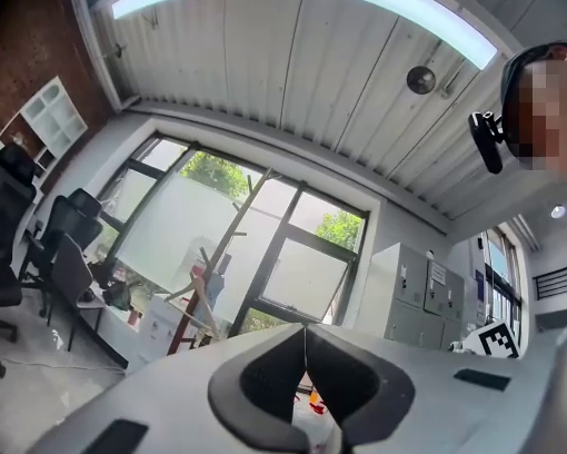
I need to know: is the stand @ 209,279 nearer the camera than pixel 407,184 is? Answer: yes
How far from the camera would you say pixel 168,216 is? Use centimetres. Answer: 187.2cm
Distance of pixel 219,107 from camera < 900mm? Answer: no
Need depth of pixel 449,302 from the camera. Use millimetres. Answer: 939mm
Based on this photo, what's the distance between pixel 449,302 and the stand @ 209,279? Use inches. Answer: 70.1in
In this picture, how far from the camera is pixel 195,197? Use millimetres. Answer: 1999mm
